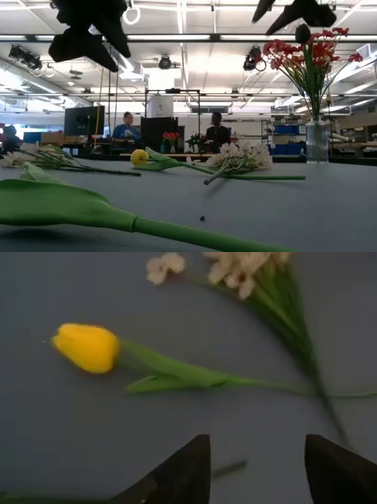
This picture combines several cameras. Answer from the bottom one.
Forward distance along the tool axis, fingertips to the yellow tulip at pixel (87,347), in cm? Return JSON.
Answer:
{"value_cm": 12.2}
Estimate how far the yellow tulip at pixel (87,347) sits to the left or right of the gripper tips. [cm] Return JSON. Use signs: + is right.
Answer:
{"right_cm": -11.3}
